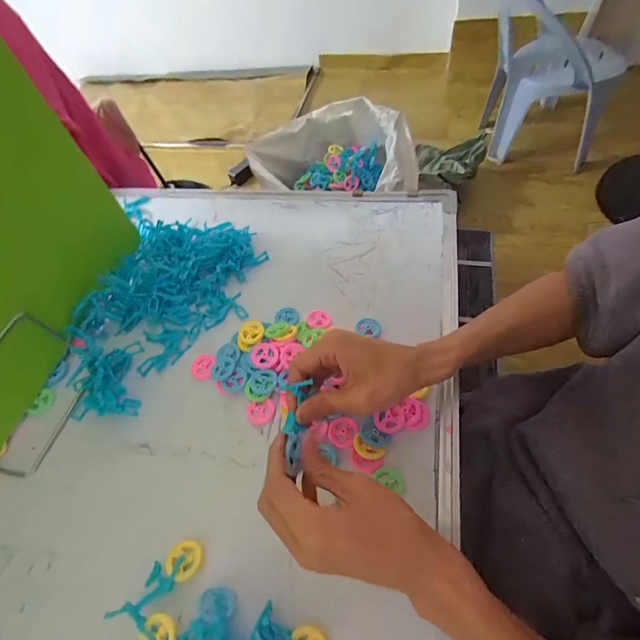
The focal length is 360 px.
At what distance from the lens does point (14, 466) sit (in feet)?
1.24

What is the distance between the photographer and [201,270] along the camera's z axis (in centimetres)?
47.7

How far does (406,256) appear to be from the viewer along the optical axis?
1.559 ft

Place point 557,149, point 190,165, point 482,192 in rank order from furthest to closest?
point 190,165 → point 557,149 → point 482,192

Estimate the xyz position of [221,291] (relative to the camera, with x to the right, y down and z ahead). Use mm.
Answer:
(-131, -38, 478)

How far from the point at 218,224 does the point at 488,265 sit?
86.2cm

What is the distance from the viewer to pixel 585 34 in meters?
1.30

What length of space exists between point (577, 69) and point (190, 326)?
1.29 metres

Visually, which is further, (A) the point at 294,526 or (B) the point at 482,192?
(B) the point at 482,192

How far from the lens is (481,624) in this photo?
220 mm

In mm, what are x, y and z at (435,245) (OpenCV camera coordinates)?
(150, -97, 466)

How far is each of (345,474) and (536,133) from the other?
62.21 inches

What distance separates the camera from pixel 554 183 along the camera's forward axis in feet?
4.11

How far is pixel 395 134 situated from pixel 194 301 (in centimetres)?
51.6

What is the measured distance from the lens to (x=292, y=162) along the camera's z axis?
801 millimetres

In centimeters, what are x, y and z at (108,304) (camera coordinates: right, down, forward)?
(-26.6, -1.9, 45.2)

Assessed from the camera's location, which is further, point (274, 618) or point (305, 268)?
point (305, 268)

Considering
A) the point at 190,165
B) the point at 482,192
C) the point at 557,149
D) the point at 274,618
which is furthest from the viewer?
the point at 190,165

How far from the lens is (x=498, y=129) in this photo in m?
1.21

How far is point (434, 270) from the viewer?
449 millimetres

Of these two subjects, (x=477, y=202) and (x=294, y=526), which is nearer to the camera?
(x=294, y=526)

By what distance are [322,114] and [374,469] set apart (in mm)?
724
